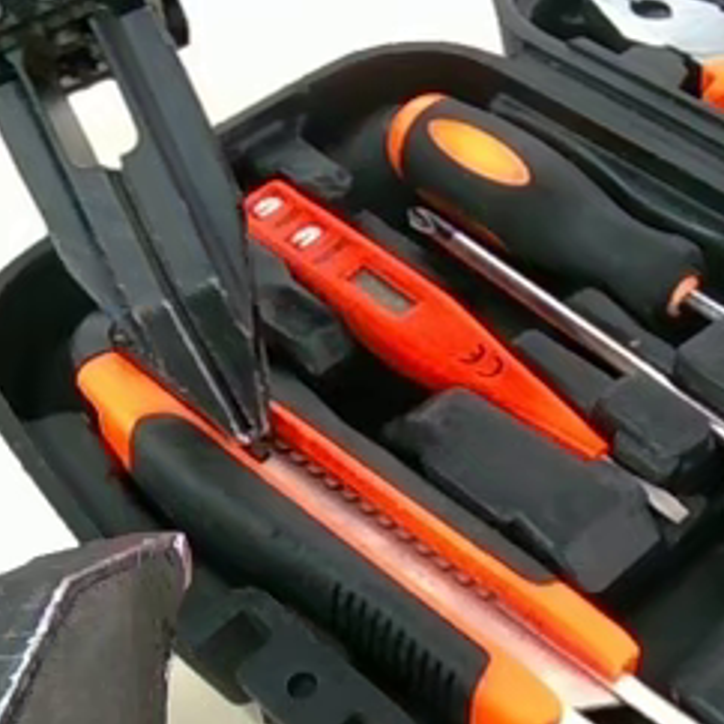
| the screwdriver at (399, 312) grasp width | 1.9 cm |
